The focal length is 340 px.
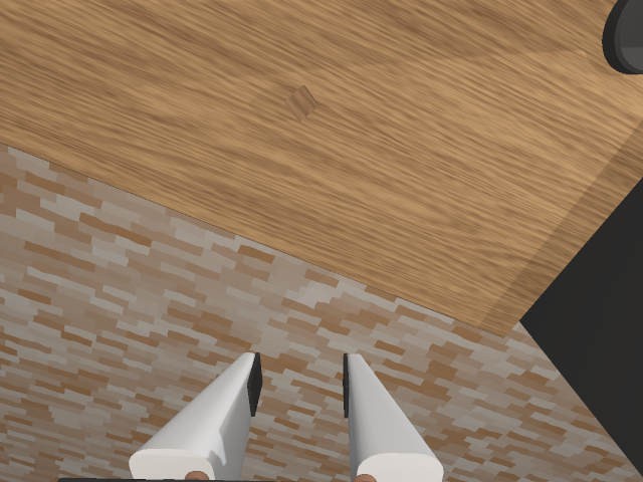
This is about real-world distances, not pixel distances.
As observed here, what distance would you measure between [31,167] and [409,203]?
1.583 meters

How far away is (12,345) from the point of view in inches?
68.94

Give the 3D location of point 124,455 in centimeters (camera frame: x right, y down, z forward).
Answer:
(-123.8, 134.5, 211.8)

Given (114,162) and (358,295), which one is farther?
(358,295)

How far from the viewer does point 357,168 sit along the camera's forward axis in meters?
0.411

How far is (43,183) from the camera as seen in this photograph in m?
1.373

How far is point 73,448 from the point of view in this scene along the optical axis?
6.888ft

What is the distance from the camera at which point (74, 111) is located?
0.391 m

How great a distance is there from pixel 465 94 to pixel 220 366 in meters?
1.766

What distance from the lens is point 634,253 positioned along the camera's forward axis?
19.05 inches

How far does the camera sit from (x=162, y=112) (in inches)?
15.33

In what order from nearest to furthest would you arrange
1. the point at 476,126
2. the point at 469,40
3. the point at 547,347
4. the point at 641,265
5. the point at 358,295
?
1. the point at 469,40
2. the point at 476,126
3. the point at 641,265
4. the point at 547,347
5. the point at 358,295

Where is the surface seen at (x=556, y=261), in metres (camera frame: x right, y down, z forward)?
(0.319, 0.028, 0.459)

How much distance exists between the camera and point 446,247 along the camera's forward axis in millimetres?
454

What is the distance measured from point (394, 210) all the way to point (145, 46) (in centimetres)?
33.6

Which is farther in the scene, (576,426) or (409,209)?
(576,426)

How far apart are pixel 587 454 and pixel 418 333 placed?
4.661ft
